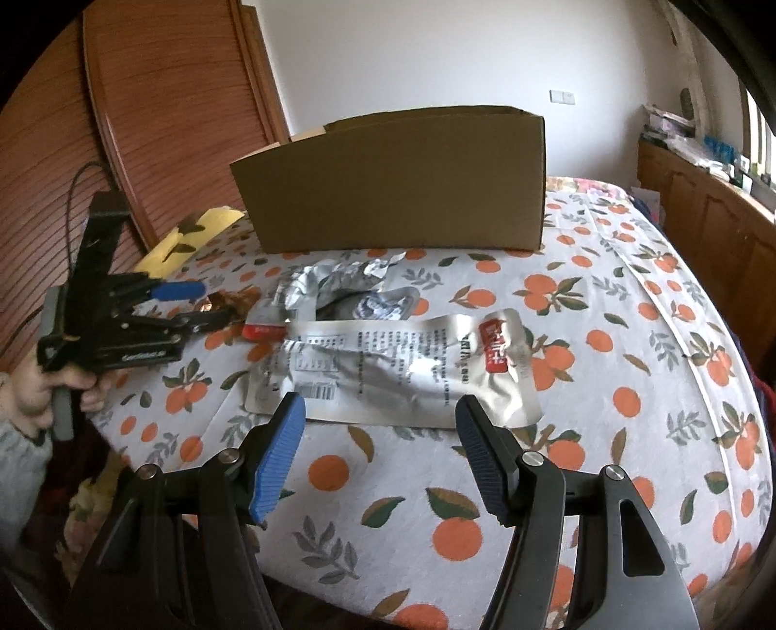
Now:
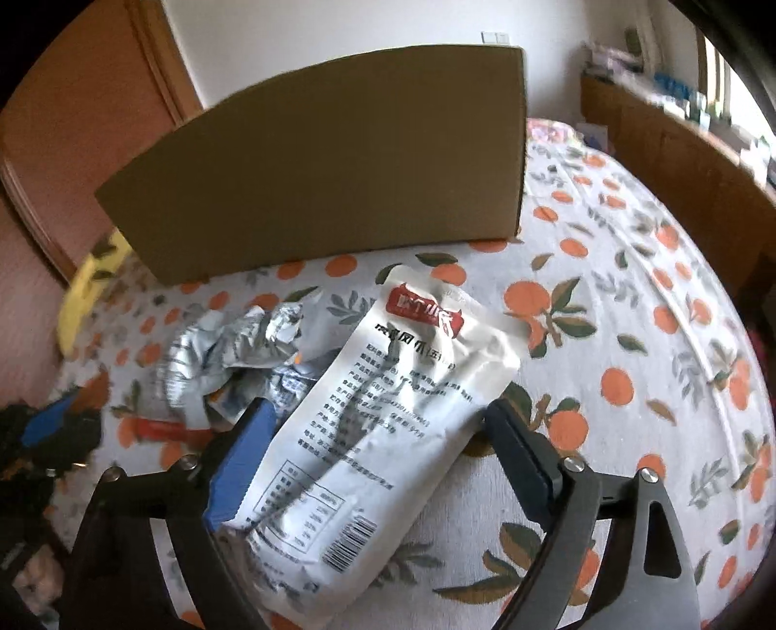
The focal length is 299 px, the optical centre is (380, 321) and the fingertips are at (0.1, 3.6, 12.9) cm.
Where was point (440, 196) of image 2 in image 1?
[486, 213]
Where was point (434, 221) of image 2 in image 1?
[479, 233]
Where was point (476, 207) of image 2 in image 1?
[510, 224]
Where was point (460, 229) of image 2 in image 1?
[498, 240]
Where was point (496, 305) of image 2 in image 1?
[517, 285]
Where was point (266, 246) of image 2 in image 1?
[356, 234]
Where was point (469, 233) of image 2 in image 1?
[505, 244]
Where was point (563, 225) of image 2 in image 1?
[578, 247]
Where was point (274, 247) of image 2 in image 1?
[362, 236]
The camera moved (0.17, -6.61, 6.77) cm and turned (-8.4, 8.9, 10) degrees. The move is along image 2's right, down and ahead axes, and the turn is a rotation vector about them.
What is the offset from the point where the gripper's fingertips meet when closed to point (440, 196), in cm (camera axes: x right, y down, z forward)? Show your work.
Same point in image 1: (486, 213)
Lens distortion: too large to triangulate
Estimated depth ≈ 15.7 cm
Right of the camera ≈ 3.4 cm
Down from the camera ≈ -7.1 cm
From the fingertips = (right, down, depth) - fingertips = (3.4, -7.1, 15.7) - (0.1, 3.6, 12.9) = (3.3, -10.7, 2.8) cm
Between the fingers? no
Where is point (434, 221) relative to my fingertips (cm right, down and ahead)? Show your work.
Same point in image 1: (479, 233)
Lens distortion: too large to triangulate
Estimated depth ≈ 17.2 cm
Right of the camera ≈ 3.3 cm
Down from the camera ≈ -6.0 cm
From the fingertips = (right, down, depth) - fingertips = (3.3, -6.0, 17.2) - (0.1, 3.6, 12.9) = (3.2, -9.6, 4.3) cm
Between the fingers? no
